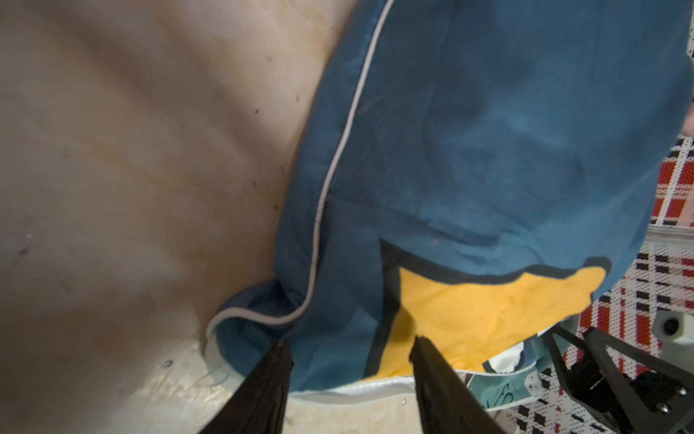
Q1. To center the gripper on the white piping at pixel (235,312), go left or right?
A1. Left

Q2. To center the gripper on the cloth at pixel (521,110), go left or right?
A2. Right

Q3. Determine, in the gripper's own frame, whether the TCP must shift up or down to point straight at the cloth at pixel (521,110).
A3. Up

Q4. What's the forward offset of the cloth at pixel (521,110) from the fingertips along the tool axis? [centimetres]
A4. 2.9 cm

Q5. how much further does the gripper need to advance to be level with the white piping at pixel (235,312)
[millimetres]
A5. 15 mm

